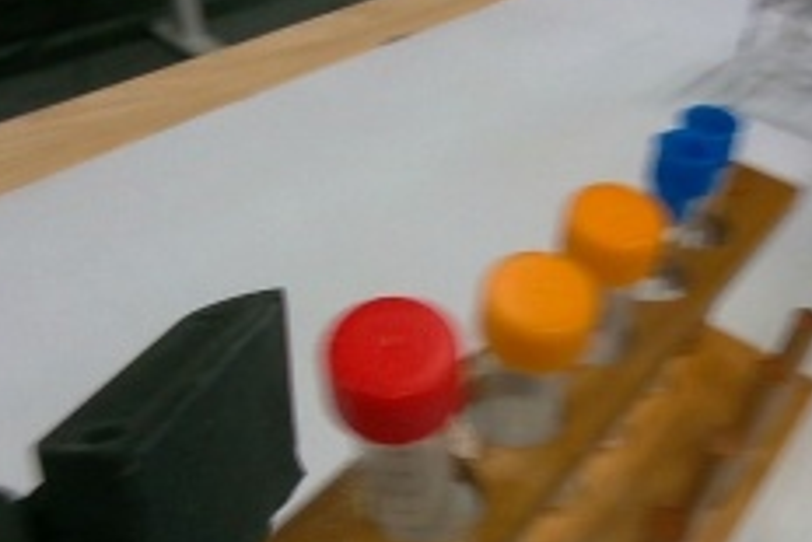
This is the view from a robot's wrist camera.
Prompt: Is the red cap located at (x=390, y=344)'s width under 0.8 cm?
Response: no

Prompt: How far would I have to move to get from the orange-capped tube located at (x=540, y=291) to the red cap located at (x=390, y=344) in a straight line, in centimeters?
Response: approx. 3.0 cm

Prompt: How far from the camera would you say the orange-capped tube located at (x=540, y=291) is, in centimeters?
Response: approx. 13.2 cm

